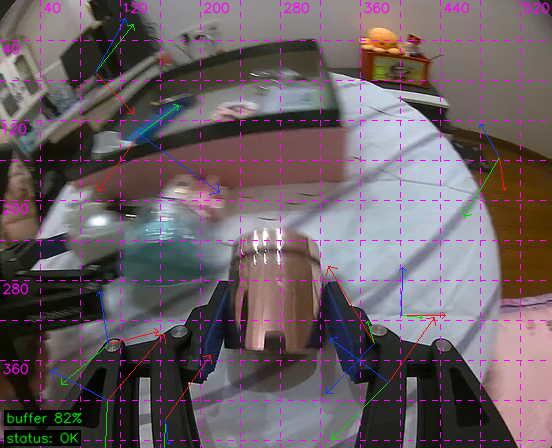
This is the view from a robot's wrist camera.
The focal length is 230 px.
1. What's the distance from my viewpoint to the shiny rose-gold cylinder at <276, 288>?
Around 8.6 cm.
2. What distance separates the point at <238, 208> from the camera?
Roughly 16.2 cm from the viewpoint.
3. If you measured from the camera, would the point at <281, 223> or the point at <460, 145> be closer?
The point at <281, 223>.
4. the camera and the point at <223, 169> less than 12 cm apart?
no
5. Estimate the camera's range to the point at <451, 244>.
The point at <451, 244> sits about 11.4 cm away.
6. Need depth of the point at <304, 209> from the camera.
14.9 cm or so.
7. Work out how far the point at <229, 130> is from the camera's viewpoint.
I'd say 13.8 cm.
